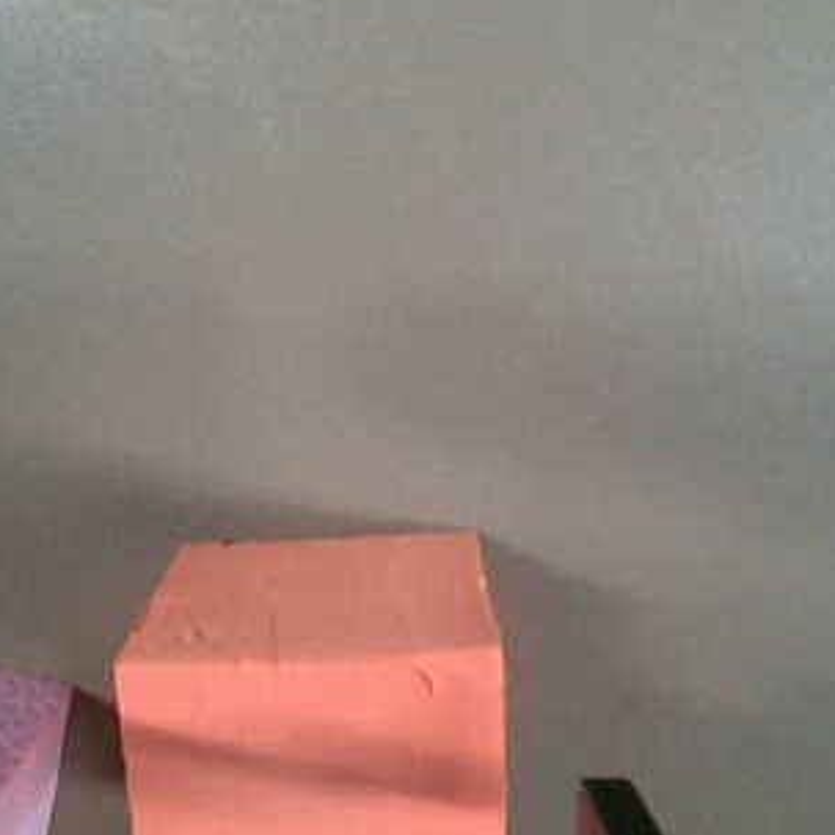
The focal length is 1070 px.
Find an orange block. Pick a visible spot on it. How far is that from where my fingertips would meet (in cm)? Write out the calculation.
Where the fingertips would meet: pixel (264, 832), depth ≈ 16.4 cm
Orange block: pixel (312, 684), depth ≈ 16.8 cm
Ahead = object depth - fingertip depth = 16.8 - 16.4 = 0.4 cm
Right of the fingertips ≈ 0.7 cm
Down from the fingertips ≈ -2.2 cm
Straight-line distance = sqrt(ahead^2 + right^2 + down^2) = sqrt(0.4^2 + 0.7^2 + (-2.2)^2) = 2.3 cm
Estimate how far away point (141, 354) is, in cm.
21.8
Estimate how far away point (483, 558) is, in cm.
22.3
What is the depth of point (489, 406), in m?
0.216
